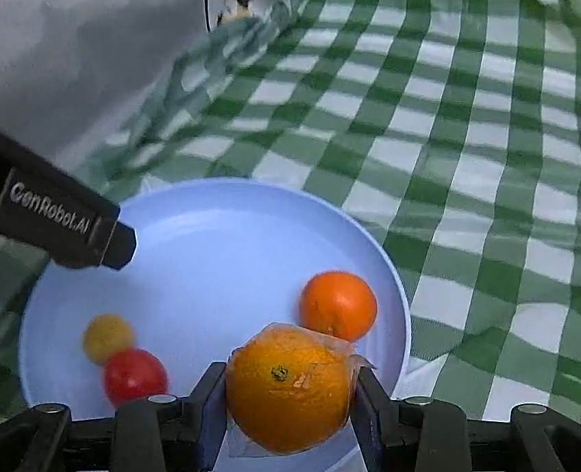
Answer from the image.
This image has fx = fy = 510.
| the point at [91, 16] camera range | 35.3 cm |
| the point at [127, 218] camera range | 29.7 cm |
| the point at [155, 337] camera range | 25.9 cm |
| the point at [305, 354] camera range | 12.3 cm |
| the point at [146, 15] camera range | 41.1 cm |
| the point at [510, 311] camera range | 27.2 cm |
| the point at [34, 429] observed depth | 7.9 cm |
| the point at [510, 311] distance from the point at [91, 16] | 36.1 cm |
